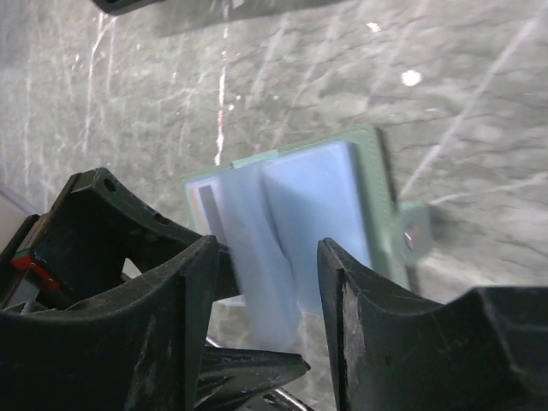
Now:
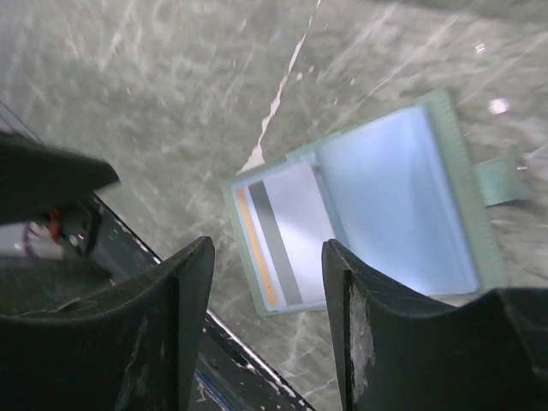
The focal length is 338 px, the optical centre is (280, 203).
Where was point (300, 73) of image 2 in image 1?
[230, 104]
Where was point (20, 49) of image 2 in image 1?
[27, 153]
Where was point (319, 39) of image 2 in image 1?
[236, 67]
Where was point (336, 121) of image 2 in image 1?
[273, 139]
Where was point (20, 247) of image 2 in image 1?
hidden
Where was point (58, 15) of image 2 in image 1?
[44, 116]
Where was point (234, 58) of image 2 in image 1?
[176, 109]
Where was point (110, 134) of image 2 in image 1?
hidden
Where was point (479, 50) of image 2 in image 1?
[374, 29]
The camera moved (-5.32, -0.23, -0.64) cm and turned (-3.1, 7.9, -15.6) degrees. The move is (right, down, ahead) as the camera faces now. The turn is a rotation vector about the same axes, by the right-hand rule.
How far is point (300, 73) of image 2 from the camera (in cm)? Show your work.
Match in image 1: (230, 104)
Lens distortion: small
With the camera's turn undone = (230, 104) rotated by (3.1, -7.9, 15.6) degrees = (213, 64)
Shift in x = 213 - 300 = -87 px
Pixels from centre = 213 - 280 = -67 px
Depth = (focal length × move right - pixels from centre × move ahead) / shift = (338 × (-5.32) - (-67) × (-0.64)) / (-87) = (-1798.16 - 42.88) / (-87) = -1841.04 / (-87) = 21.2 cm
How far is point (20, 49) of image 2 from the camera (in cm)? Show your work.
Match in image 1: (27, 153)
Lens distortion: small
With the camera's turn undone = (27, 153) rotated by (3.1, -7.9, 15.6) degrees = (-29, 44)
Shift in x = -29 - 20 = -49 px
Pixels from centre = -29 - 280 = -309 px
Depth = (focal length × move right - pixels from centre × move ahead) / shift = (338 × (-5.32) - (-309) × (-0.64)) / (-49) = (-1798.16 - 197.76) / (-49) = -1995.92 / (-49) = 40.7 cm
